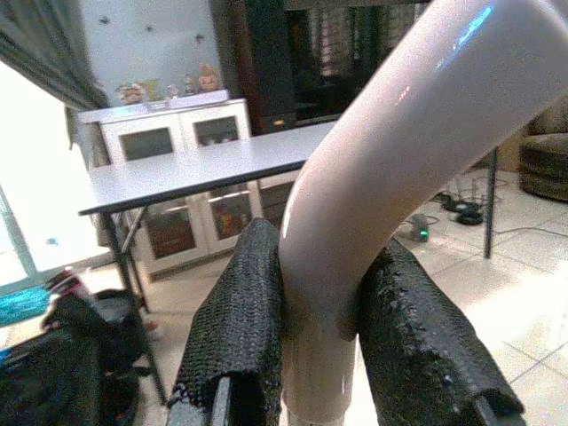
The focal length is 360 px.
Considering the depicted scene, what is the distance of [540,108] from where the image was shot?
2.47 inches

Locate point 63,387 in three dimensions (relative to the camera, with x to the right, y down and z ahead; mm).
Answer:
(-563, 454, 906)

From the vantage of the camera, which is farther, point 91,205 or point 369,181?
point 91,205

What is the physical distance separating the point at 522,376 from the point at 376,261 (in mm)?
1228

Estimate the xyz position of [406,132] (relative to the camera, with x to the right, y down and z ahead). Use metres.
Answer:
(0.020, -0.013, 0.060)

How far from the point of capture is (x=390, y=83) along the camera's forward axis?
0.202 ft

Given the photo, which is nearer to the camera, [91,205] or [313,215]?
[313,215]

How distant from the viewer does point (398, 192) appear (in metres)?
0.062

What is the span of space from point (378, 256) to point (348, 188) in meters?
0.022

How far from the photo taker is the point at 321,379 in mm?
88

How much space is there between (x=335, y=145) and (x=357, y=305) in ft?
0.116

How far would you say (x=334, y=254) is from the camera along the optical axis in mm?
69

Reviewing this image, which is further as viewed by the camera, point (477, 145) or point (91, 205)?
point (91, 205)

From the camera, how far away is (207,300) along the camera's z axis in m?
0.066

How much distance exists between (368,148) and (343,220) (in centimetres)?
1.4

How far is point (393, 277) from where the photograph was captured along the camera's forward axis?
0.071 metres

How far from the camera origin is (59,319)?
1.117 m

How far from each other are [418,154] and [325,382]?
61 millimetres

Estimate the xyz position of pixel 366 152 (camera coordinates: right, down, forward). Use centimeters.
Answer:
(1.4, -1.0, 6.2)

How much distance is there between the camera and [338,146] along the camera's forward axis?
66 mm
